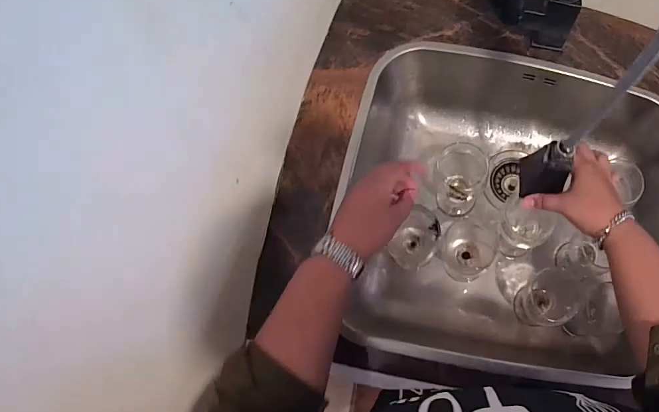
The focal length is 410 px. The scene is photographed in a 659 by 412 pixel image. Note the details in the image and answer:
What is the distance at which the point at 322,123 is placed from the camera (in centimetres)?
55.8

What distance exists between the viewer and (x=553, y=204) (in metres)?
0.396

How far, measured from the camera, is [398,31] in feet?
1.864

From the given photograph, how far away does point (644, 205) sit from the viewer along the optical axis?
0.484 meters

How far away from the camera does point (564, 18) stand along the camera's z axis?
0.432 meters

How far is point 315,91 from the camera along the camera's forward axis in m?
0.574

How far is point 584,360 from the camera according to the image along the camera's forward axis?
455 mm

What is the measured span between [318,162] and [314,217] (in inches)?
2.91

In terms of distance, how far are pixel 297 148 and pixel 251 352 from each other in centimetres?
29.3

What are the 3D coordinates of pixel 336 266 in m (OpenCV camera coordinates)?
(0.007, 0.058, 0.396)

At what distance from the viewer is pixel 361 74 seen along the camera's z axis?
56.2 centimetres

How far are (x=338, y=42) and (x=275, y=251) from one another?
0.320m

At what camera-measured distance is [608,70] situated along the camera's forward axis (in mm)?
468

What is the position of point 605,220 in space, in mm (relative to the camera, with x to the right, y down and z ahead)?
(278, 8, 347)

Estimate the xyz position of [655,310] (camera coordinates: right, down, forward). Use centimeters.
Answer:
(28.3, 8.6, 26.5)
